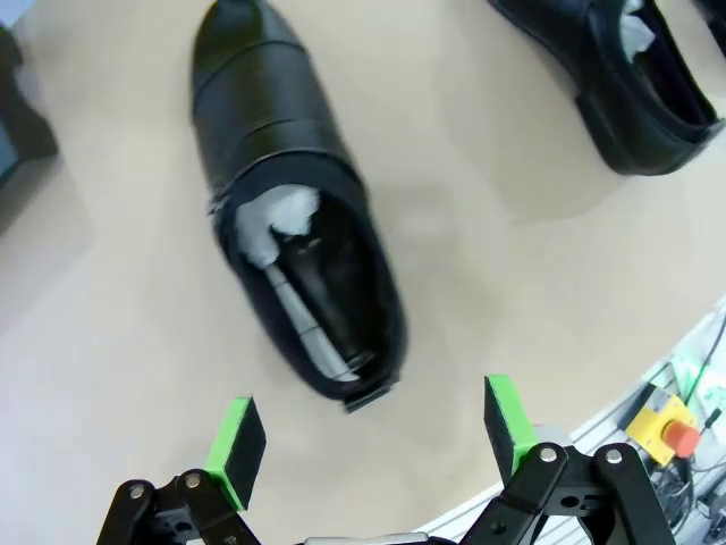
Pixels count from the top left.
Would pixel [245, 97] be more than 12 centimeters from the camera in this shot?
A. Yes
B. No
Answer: A.
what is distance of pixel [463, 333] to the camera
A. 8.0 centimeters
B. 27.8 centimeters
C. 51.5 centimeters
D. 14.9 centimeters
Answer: B.
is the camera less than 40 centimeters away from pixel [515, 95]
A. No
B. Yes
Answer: B.
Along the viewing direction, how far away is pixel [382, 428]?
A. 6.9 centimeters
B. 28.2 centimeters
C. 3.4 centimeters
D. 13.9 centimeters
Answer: B.
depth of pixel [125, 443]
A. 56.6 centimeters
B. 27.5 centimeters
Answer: B.
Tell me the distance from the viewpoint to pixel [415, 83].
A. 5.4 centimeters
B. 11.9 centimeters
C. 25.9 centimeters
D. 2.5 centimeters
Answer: C.
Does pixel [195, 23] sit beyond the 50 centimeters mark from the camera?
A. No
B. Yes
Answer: A.
